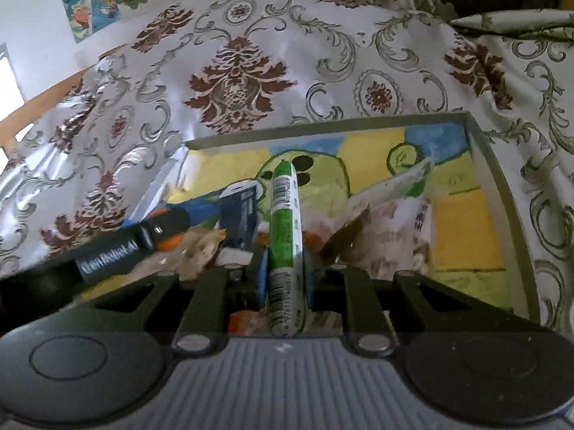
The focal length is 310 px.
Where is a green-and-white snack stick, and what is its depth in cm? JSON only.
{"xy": [285, 223], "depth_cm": 13.0}
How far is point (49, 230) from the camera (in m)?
0.333
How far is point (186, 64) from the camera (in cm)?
47.0
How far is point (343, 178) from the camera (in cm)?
30.3
